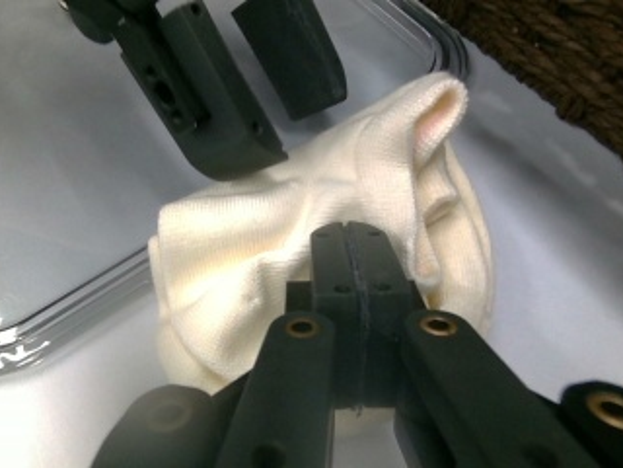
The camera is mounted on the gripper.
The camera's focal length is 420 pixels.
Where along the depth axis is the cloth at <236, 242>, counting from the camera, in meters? around 0.090 m
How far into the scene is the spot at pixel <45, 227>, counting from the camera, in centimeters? around 14.3 cm
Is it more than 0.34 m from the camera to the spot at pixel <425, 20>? no
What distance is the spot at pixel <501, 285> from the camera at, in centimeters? around 11.9 cm
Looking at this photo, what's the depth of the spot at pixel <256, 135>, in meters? around 0.101 m
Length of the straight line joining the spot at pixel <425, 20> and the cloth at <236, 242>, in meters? around 0.126 m
